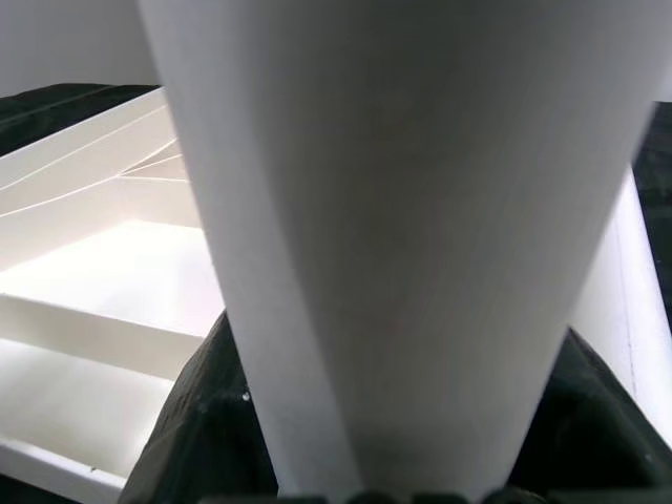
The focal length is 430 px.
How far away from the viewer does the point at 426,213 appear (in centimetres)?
5.3

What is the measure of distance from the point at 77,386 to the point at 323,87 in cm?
19.8

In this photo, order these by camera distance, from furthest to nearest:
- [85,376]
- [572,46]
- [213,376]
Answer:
1. [85,376]
2. [213,376]
3. [572,46]

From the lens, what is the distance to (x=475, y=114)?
0.156ft

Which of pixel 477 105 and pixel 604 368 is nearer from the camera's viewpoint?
pixel 477 105

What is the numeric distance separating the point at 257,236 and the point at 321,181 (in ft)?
0.046

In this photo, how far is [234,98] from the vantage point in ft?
0.170

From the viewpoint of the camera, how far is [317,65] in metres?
0.047

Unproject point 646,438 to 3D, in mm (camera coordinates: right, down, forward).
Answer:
(44, 27, 59)

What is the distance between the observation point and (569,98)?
48 mm

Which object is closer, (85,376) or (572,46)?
(572,46)

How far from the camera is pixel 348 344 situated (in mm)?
64

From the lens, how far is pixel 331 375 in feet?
0.217

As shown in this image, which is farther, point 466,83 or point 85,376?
point 85,376

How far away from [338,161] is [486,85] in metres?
0.018

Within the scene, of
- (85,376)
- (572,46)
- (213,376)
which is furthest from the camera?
(85,376)

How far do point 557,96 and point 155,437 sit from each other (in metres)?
0.070

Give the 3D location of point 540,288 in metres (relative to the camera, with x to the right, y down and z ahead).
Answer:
(0.030, 0.006, 0.061)

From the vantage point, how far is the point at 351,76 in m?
0.046

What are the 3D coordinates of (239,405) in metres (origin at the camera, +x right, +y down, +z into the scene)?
(-0.014, 0.024, 0.063)

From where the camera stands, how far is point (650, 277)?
0.179 meters

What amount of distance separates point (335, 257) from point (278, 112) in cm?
2.0
